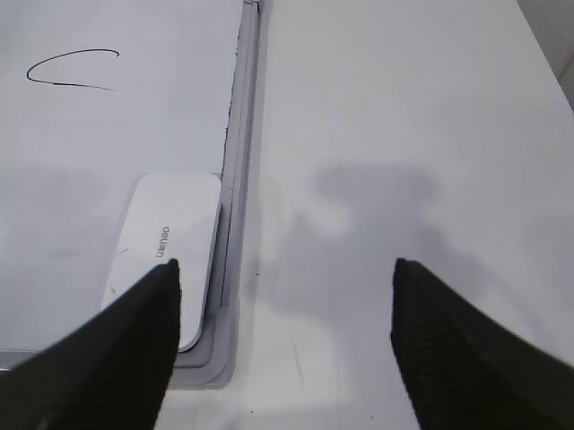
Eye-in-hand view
> How much more must the gripper move forward for its fingers to be level with the white eraser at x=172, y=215 (inches)?
Around 6.9 inches to go.
> Sideways adjustment for the white eraser (inches)?
Maybe 2.9 inches left.
